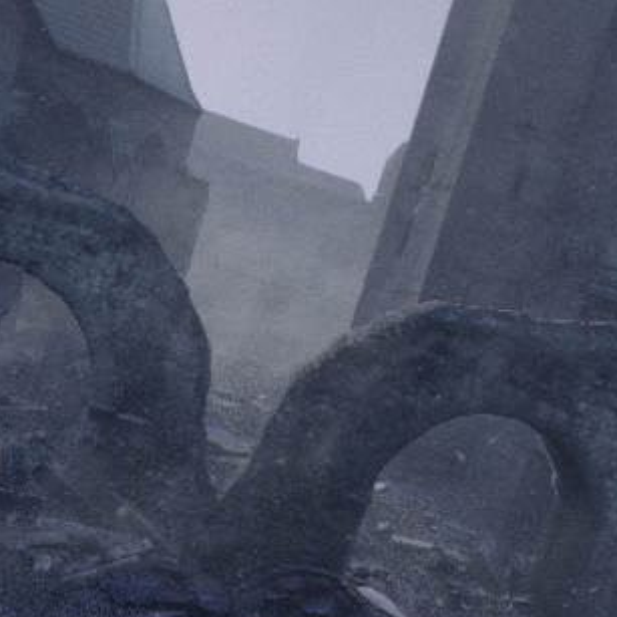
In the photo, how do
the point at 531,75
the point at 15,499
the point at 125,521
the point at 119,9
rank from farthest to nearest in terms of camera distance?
the point at 119,9 > the point at 531,75 > the point at 125,521 > the point at 15,499

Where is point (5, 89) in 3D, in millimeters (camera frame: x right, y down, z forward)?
(-6621, -4701, 13937)

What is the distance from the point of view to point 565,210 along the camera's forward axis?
46.6 feet

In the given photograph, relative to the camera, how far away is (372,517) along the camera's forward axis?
1061 cm

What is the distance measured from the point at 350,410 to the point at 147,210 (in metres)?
13.6

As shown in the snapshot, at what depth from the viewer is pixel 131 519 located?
784cm

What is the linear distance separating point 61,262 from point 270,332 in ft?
76.2

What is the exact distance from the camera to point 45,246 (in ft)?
25.0

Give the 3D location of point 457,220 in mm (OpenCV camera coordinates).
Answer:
(3099, -1812, 13973)

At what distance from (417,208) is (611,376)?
812cm

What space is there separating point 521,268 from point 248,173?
2626 centimetres

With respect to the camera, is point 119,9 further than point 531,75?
Yes

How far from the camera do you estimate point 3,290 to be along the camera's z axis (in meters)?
15.1

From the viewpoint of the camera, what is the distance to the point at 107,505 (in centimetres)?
796

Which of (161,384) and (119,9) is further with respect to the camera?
(119,9)

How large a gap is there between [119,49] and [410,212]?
899cm

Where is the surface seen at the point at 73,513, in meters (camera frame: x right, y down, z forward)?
(-2.89, 2.52, 7.55)

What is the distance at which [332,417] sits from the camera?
24.1 feet

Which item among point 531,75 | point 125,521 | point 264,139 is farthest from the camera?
point 264,139

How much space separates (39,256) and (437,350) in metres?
4.86

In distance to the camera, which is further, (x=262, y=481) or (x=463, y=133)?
(x=463, y=133)

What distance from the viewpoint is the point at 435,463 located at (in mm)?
14511

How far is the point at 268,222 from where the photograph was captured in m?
36.3
